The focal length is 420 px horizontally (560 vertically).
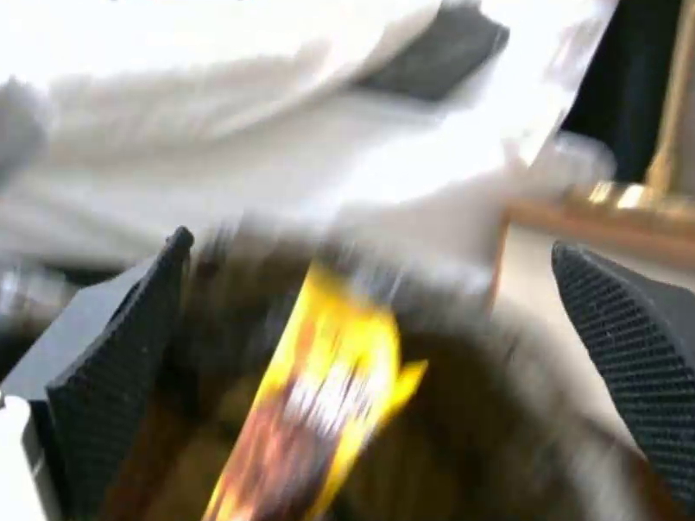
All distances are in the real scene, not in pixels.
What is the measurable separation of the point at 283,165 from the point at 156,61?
0.148 m

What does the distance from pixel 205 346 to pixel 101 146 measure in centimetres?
19.2

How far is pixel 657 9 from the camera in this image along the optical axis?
63.5 cm

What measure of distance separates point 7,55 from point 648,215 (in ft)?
2.001

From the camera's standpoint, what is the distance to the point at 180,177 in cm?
43.6

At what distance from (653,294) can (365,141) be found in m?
0.442

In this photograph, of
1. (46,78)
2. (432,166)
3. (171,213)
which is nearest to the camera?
(46,78)

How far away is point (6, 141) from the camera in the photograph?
0.368m

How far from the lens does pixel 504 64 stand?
0.643m

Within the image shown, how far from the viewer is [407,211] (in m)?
0.526

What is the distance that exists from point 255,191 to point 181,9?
0.509 feet

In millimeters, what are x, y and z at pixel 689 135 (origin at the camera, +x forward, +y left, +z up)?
(614, -498, 137)

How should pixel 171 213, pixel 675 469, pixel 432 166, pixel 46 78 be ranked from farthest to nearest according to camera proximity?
pixel 432 166 > pixel 171 213 > pixel 46 78 > pixel 675 469

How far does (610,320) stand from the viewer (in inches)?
3.88

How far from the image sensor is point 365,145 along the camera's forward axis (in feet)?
1.689

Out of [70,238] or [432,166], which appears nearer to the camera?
[70,238]

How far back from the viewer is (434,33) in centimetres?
59.5

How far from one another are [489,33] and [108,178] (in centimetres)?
54.1

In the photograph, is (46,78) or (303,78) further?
(303,78)

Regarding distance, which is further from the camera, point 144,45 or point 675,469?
point 144,45

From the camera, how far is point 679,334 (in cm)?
8.1

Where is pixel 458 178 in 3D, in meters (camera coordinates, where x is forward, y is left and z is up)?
(0.546, -0.142, 0.080)

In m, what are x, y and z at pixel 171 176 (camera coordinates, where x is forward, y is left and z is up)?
(0.433, 0.183, 0.066)
